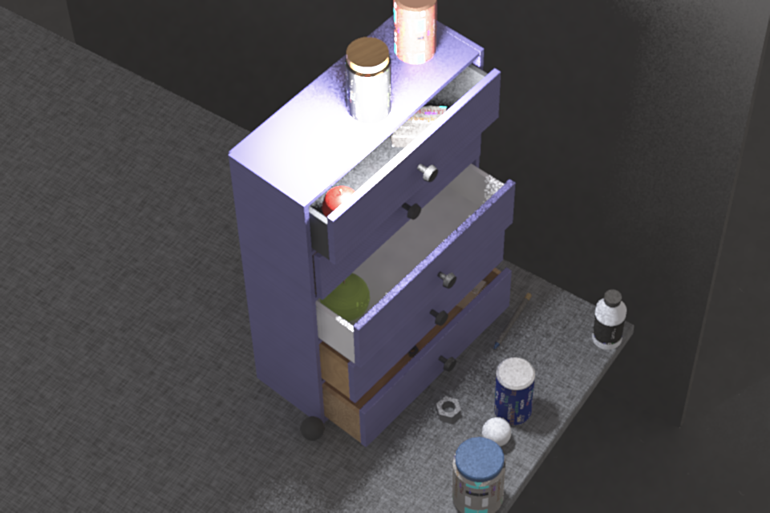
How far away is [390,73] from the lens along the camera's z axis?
2687 millimetres

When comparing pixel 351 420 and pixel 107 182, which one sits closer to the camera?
pixel 351 420

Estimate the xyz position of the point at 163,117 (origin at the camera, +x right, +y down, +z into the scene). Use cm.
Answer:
(-44.2, -27.8, 358.0)

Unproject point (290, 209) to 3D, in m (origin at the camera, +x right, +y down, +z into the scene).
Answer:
(-0.141, -0.070, 2.688)

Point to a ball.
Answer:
(312, 428)

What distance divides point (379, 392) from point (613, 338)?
454 millimetres

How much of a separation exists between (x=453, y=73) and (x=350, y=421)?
2.132 feet

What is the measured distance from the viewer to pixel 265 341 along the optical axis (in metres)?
3.071

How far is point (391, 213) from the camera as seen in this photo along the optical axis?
9.156 feet

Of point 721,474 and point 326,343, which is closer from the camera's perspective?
point 326,343

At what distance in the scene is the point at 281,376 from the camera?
3.118 meters

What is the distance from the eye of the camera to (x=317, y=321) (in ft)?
9.552

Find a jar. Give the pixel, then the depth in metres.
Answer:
[368,80], 2.664 metres

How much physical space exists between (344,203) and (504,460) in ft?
1.865

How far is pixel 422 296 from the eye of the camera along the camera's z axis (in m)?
2.949

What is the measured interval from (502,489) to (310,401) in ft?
1.217

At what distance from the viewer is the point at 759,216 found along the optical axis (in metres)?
4.461

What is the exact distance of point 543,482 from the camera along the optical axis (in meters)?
4.008

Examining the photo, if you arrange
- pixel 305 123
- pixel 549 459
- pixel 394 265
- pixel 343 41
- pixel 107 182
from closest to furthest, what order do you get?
pixel 305 123, pixel 394 265, pixel 107 182, pixel 343 41, pixel 549 459
